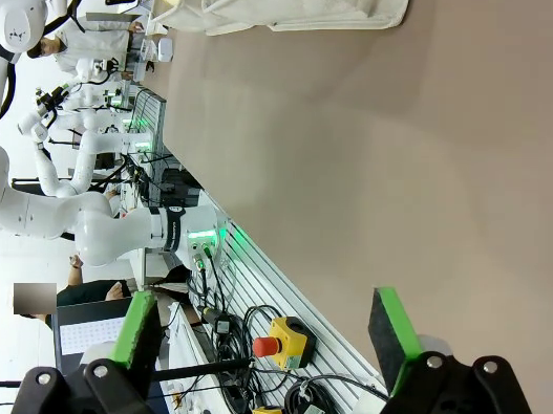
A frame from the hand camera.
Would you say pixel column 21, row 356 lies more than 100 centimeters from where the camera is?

yes

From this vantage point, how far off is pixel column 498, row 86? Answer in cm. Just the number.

24.0

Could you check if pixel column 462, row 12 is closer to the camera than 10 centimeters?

no

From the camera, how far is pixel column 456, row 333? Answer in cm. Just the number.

27.0

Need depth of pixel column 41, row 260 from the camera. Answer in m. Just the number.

3.589

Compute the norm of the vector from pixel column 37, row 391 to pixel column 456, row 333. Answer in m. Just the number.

0.286

